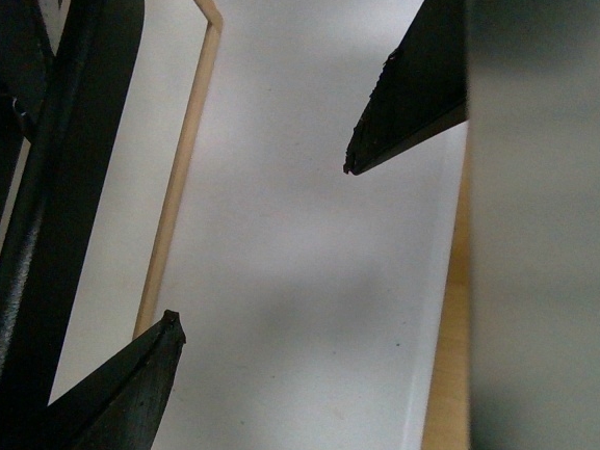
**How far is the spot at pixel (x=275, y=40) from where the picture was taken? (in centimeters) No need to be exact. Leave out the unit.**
24

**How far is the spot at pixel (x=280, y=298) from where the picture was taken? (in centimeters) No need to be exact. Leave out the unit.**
22

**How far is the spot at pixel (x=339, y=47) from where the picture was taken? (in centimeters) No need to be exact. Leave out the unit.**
23

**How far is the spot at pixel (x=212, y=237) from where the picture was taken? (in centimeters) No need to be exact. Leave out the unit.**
23

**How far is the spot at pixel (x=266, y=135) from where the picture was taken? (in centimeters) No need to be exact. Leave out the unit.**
23

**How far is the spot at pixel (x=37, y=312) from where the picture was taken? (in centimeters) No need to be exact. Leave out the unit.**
7

